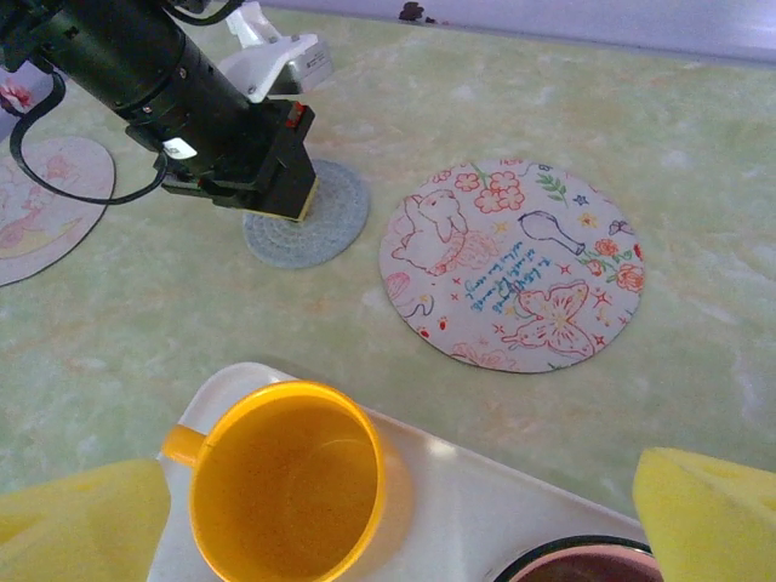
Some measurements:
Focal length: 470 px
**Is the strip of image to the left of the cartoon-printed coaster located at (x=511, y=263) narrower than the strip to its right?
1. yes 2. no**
2

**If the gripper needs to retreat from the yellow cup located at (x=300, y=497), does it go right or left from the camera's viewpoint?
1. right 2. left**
1

